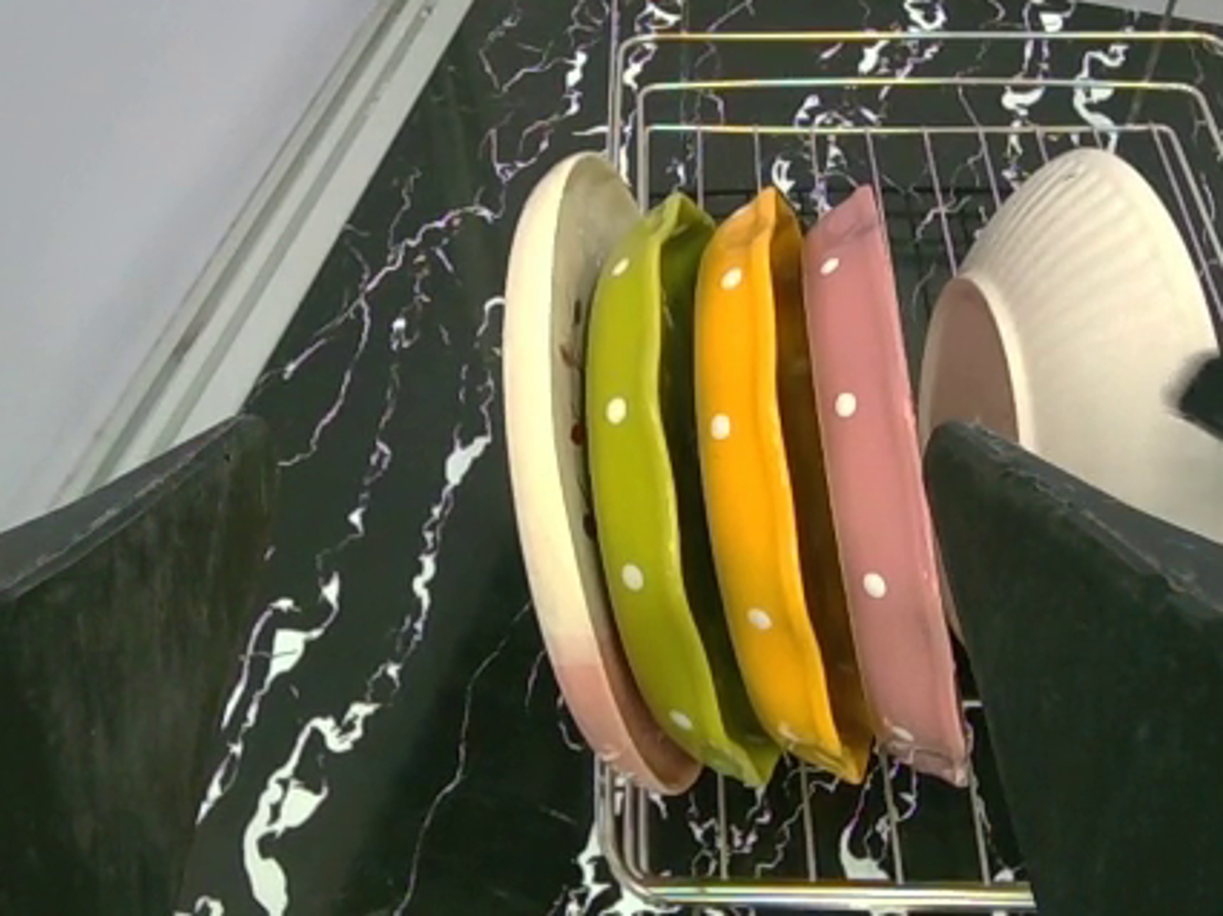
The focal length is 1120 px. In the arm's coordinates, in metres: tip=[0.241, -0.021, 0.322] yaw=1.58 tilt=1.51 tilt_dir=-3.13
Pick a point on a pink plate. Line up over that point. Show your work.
Pink plate: at (859, 346)
Going straight down, the gripper lands at: (637, 891)
Offset right in the image ≈ 0.063 m
Offset up in the image ≈ 0.103 m
Image right, in the arm's axes = (cos(yaw), sin(yaw)) = (cos(1.58), sin(1.58)) = (-0.009, 1.000)
Image up, in the arm's axes = (-sin(yaw), cos(yaw)) = (-1.000, -0.009)
Move = offset right × image right + offset up × image up = 0.063 × (-0.009, 1.000) + 0.103 × (-1.000, -0.009) = (-0.104, 0.062) m
Goal = tip + move = (0.241, -0.021) + (-0.104, 0.062) = (0.137, 0.041) m
Length of the move = √((-0.104)² + 0.062²) = 0.121 m
Lined up before the move (within 0.02 m)? 0.121 ≥ 0.02, so no
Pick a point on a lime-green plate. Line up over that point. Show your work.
Lime-green plate: at (641, 323)
Going straight down, the gripper lands at: (637, 891)
Offset right in the image ≈ 0.003 m
Offset up in the image ≈ 0.110 m
Image right, in the arm's axes = (cos(yaw), sin(yaw)) = (cos(1.58), sin(1.58)) = (-0.009, 1.000)
Image up, in the arm's axes = (-sin(yaw), cos(yaw)) = (-1.000, -0.009)
Move = offset right × image right + offset up × image up = 0.003 × (-0.009, 1.000) + 0.110 × (-1.000, -0.009) = (-0.110, 0.002) m
Goal = tip + move = (0.241, -0.021) + (-0.110, 0.002) = (0.131, -0.019) m
Length of the move = √((-0.110)² + 0.002²) = 0.110 m
Lined up before the move (within 0.02 m)? 0.110 ≥ 0.02, so no
